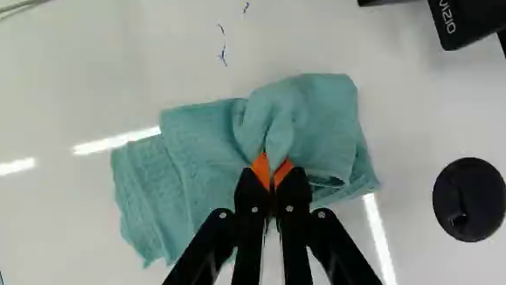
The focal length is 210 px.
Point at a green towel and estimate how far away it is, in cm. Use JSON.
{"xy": [177, 174], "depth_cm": 19.4}
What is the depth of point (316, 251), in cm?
12.3
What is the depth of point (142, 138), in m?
0.21
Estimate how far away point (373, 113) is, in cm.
22.5
